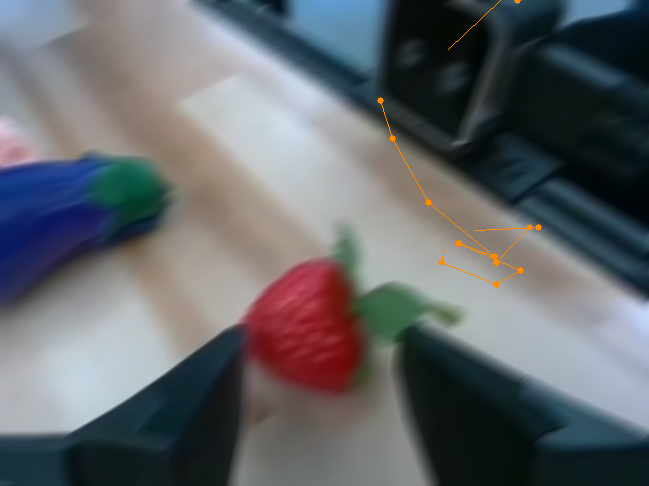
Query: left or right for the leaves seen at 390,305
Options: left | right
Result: right
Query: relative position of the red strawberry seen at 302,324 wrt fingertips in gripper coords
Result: 4 millimeters left; 5 millimeters up; 0 millimeters back
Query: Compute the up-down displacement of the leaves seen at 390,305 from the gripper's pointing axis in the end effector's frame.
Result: 6 millimeters up
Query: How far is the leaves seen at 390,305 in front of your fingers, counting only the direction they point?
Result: 8 millimeters
